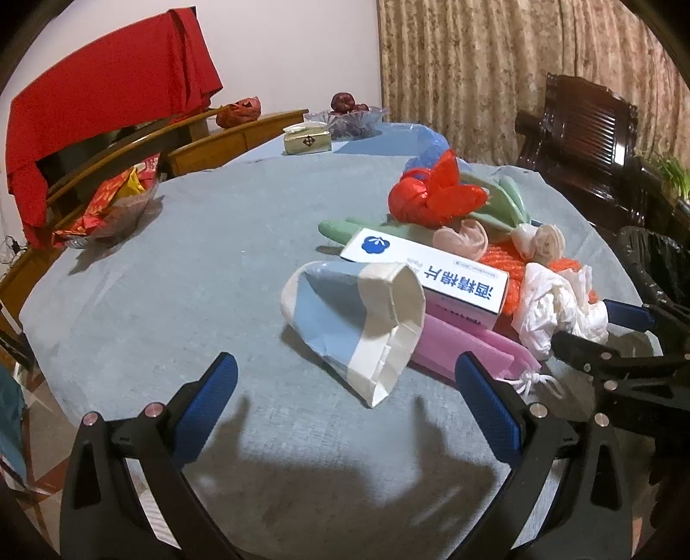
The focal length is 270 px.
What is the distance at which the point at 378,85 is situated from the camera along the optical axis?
2.059m

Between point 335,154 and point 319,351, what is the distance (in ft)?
1.703

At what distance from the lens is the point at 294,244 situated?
0.936ft

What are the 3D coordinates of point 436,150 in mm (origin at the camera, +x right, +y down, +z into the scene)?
(92, -136, 238)

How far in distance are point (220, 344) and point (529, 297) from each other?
225 millimetres

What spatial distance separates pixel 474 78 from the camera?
1.471 metres

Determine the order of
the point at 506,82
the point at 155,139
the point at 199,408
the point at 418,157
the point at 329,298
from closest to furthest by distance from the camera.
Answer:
the point at 199,408 → the point at 329,298 → the point at 418,157 → the point at 155,139 → the point at 506,82

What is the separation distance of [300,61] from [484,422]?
2227 mm

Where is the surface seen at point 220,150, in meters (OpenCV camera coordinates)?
(-0.625, -0.651, 1.084)

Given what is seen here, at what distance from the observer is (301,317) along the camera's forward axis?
0.158 m

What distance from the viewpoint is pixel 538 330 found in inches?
5.30

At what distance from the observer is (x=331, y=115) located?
2.297 feet

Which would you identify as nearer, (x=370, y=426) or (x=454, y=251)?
(x=370, y=426)

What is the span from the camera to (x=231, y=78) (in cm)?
120.0

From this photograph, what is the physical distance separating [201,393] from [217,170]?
0.710m

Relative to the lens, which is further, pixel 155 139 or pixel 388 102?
pixel 388 102

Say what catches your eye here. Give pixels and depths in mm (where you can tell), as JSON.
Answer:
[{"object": "fruit bowl", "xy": [346, 118], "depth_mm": 660}, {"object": "grey-blue tablecloth", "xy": [194, 267], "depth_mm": 273}, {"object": "crushed blue-and-white paper cup", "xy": [358, 319], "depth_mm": 144}, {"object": "tissue box", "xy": [307, 140], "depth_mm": 583}, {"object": "pink pouch", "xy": [464, 346]}, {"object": "red bag", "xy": [431, 194], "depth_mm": 187}]

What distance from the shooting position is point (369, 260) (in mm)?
162
